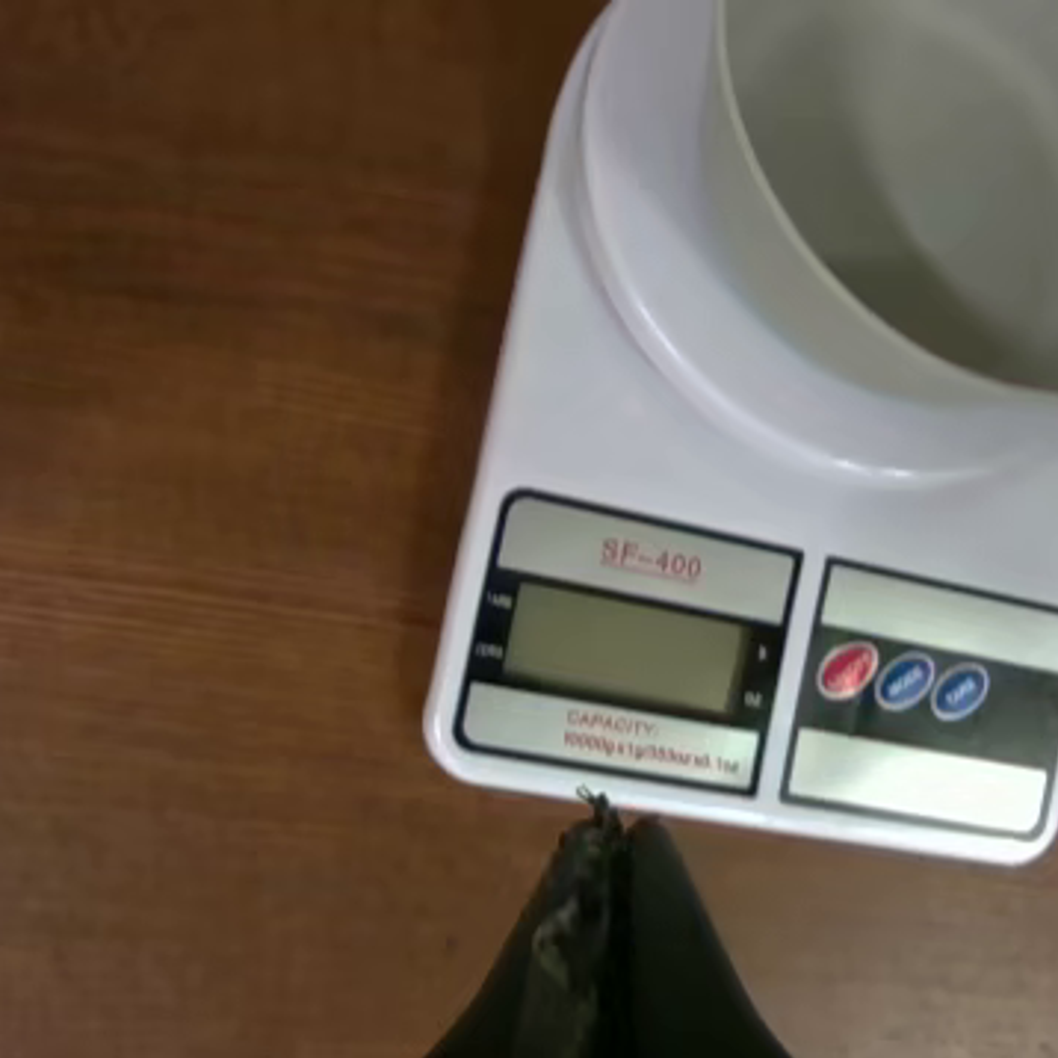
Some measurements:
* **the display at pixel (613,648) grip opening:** 2.1 cm
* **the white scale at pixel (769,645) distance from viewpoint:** 21.5 cm
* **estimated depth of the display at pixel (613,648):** 20.7 cm
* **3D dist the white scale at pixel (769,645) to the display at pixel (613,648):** 3.6 cm
